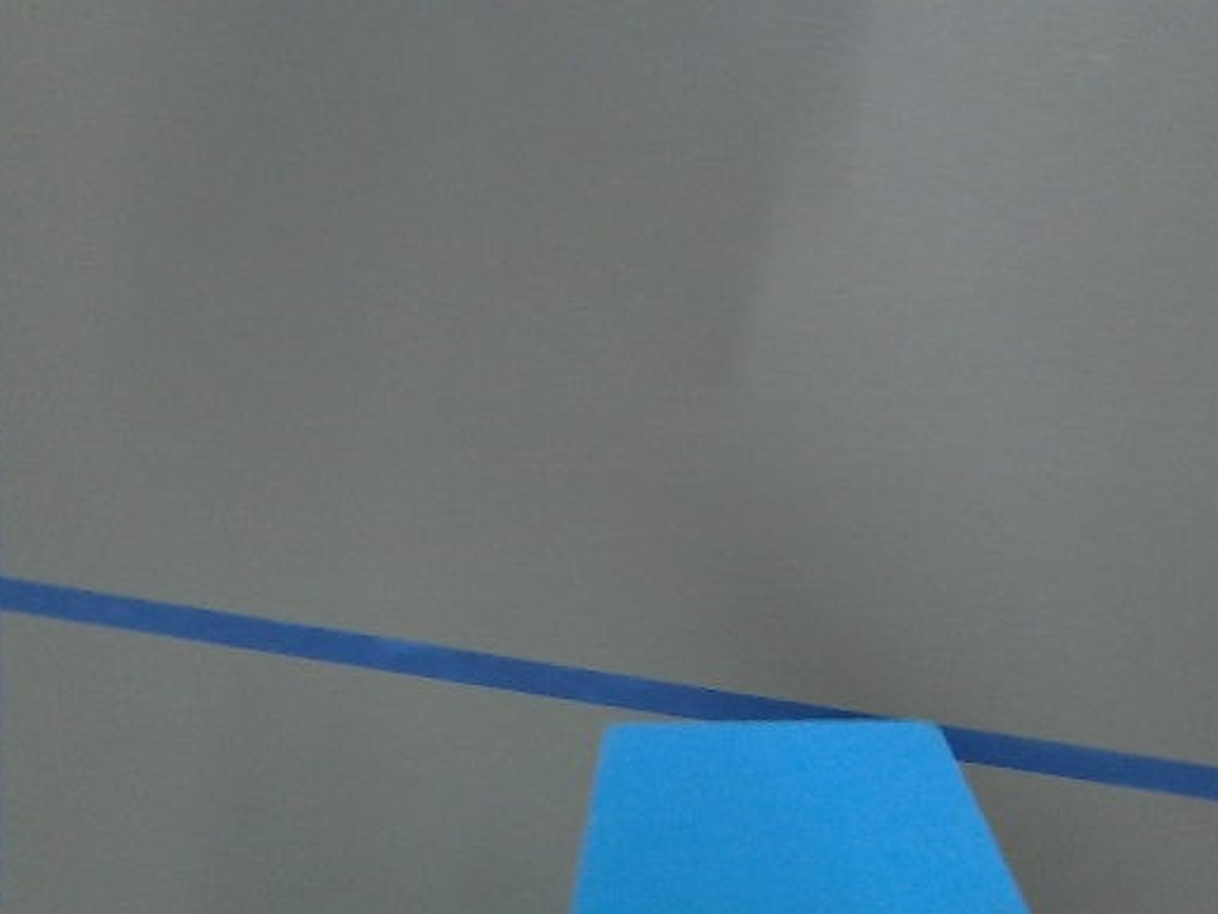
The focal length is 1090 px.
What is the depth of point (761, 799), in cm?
13.7
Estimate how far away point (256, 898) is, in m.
0.328
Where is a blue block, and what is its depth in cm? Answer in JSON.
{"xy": [742, 839], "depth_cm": 12.9}
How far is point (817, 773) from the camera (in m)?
0.142
